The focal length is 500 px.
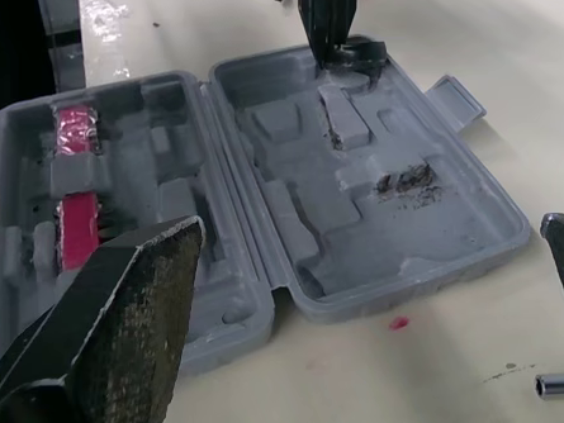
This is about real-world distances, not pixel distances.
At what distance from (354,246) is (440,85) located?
12.5 centimetres

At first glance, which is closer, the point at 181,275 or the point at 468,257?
the point at 181,275

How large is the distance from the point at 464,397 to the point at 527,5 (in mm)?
375

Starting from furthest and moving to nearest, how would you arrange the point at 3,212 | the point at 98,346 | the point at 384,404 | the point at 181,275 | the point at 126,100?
the point at 126,100
the point at 3,212
the point at 384,404
the point at 181,275
the point at 98,346

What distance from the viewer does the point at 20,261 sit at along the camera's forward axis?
0.24m

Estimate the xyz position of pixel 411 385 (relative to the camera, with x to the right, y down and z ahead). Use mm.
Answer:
(55, 74, 207)

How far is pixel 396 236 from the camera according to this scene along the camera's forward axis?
24.9 centimetres

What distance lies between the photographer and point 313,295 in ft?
0.73

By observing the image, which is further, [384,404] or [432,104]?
[432,104]

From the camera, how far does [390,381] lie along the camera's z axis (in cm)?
20.9

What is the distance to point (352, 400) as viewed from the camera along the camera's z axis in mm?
206

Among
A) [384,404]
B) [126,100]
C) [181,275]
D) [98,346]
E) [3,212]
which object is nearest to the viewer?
[98,346]

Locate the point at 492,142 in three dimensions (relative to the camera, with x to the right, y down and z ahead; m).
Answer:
(0.134, -0.044, 0.303)

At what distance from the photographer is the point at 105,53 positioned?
0.40 m

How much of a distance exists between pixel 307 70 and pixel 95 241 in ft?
0.59

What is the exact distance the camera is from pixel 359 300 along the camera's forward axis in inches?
8.41

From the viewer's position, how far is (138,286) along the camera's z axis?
0.07 m

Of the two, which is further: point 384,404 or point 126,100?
point 126,100

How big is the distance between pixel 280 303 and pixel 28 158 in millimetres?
170

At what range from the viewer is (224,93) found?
0.32 meters

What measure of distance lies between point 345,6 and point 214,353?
21.8 centimetres

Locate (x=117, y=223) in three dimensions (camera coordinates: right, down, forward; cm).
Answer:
(-8.2, 0.6, 25.4)

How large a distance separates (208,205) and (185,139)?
0.06 m
